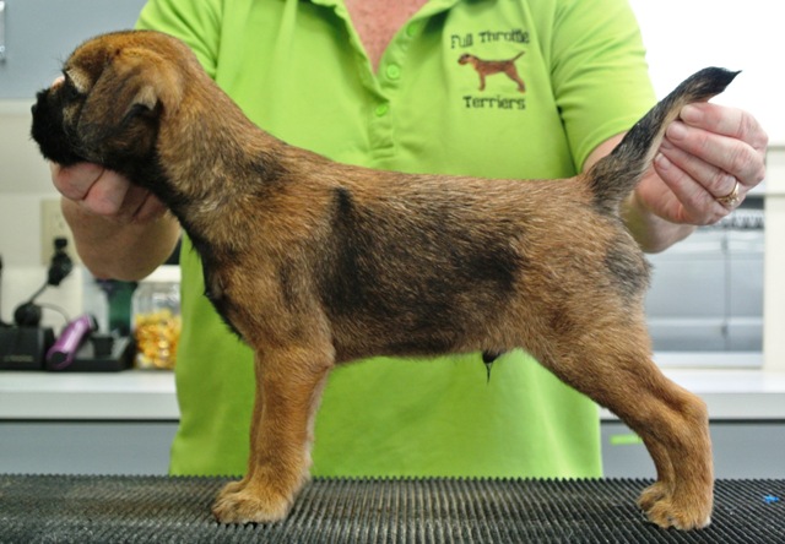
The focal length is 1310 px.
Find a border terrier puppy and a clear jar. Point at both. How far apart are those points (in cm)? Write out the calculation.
Border terrier puppy: pixel (385, 262), depth ≈ 93.8 cm
Clear jar: pixel (157, 319), depth ≈ 188.6 cm
Difference across the image ≈ 34.2 cm
Depth difference = 188.6 - 93.8 = 94.8 cm
Distance = sqrt(difference across the image^2 + depth difference^2) = sqrt(34.2^2 + 94.8^2) = 100.8 cm
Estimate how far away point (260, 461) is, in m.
0.927
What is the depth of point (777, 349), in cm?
178.5
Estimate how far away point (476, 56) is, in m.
1.176
